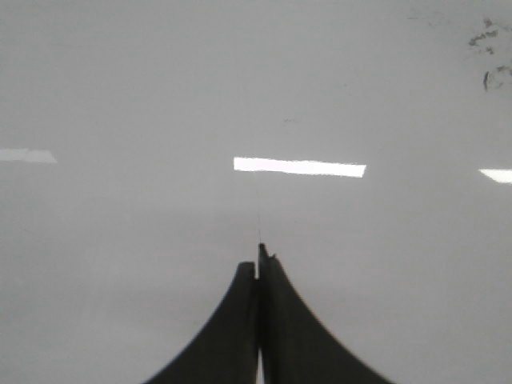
> how far left-right is the point seen at column 159, row 80 relative to the hand
Give it in cm.
8.2cm left, approximately.
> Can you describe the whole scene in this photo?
A plain, pale grey surface fills nearly the whole view, with bright white strips of light across its middle and some dark marks in the upper right corner. A dark, pointed shape, probably part of the gripper, rises from the bottom edge.
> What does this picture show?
It shows a mostly bare surface with a few bright streaks and smudges, and a dark pointed shape in front of it.
> how far is the point seen at column 159, row 80 in front of gripper along the direction its pointing
Give it in cm.
Approx. 23.5cm.
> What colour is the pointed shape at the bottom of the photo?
Dark grey or black
